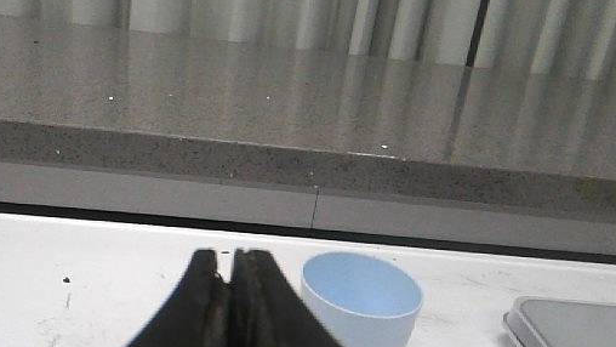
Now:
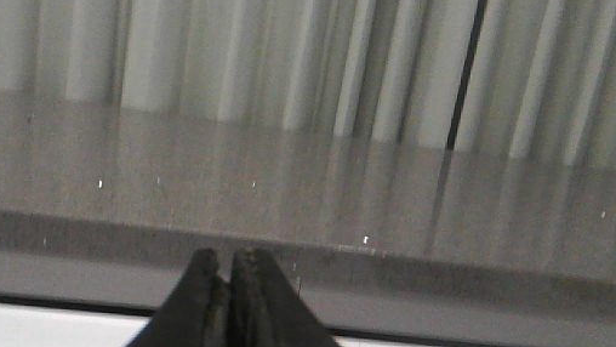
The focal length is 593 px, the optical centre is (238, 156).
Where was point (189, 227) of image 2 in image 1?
[203, 135]
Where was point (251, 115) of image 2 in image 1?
[263, 37]
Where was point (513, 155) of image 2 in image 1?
[535, 71]
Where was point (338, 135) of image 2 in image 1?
[354, 53]
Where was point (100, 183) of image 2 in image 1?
[110, 98]
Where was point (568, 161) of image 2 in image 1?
[591, 77]
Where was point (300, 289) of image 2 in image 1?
[317, 196]
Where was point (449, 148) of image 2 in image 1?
[469, 65]
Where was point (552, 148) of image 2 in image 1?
[575, 64]
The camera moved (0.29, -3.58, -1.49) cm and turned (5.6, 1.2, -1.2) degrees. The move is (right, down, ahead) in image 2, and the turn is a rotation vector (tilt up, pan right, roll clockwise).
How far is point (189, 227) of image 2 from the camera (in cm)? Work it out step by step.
Match in image 1: (203, 135)
Lens distortion: small
Without the rotation = (203, 135) rotated by (-5.6, -1.2, 1.2) degrees = (190, 192)
Shift in y = 192 - 227 = -35 px
Pixels from centre = 192 - 156 = 36 px
Depth = (focal length * move down - pixels from centre * move ahead) / shift = (593 * (-3.58) - 36 * (-1.49)) / (-35) = (-2122.94 - (-53.64)) / (-35) = -2069.3 / (-35) = 59.1 cm
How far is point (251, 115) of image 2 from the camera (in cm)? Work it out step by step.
Match in image 1: (263, 37)
Lens distortion: small
Without the rotation = (263, 37) rotated by (-5.6, -1.2, 1.2) degrees = (252, 97)
Shift in y = 97 - 115 = -18 px
Pixels from centre = 97 - 156 = -59 px
Depth = (focal length * move down - pixels from centre * move ahead) / shift = (593 * (-3.58) - (-59) * (-1.49)) / (-18) = (-2122.94 - 87.91) / (-18) = -2210.85 / (-18) = 122.8 cm
